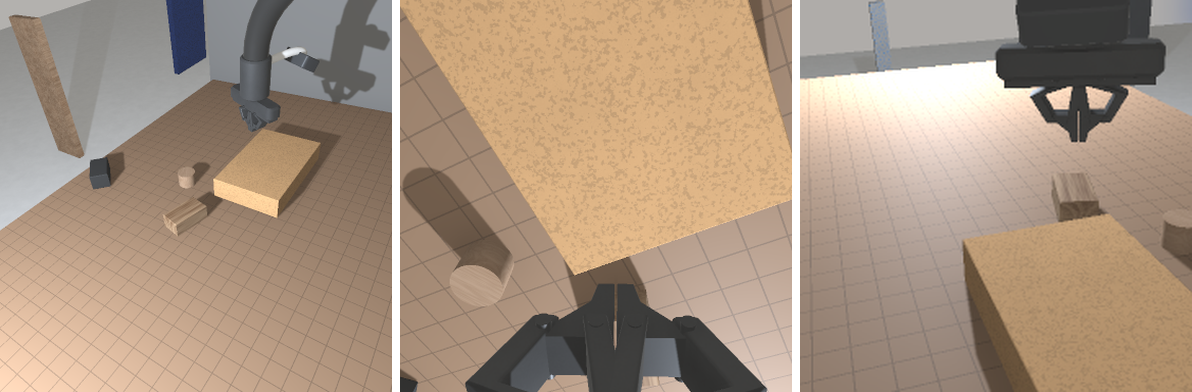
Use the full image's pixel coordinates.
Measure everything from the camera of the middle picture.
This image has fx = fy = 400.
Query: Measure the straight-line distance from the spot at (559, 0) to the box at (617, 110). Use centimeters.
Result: 5.9 cm
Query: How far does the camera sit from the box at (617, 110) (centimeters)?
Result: 21.3 cm
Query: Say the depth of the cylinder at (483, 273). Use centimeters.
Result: 29.5 cm
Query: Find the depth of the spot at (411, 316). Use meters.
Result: 0.368 m
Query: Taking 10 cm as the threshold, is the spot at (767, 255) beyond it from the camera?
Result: yes
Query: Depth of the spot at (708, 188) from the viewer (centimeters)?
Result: 23.0 cm
